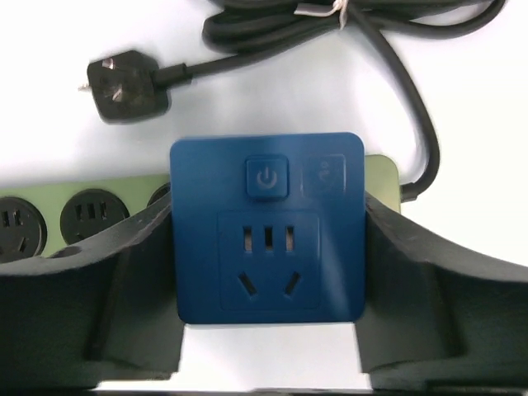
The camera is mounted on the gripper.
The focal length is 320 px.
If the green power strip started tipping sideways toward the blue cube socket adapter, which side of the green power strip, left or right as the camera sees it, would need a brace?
right
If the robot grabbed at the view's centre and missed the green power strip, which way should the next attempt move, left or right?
left
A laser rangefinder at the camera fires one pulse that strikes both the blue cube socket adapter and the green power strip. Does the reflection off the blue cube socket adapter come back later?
no
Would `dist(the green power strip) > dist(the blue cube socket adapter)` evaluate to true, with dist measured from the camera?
yes
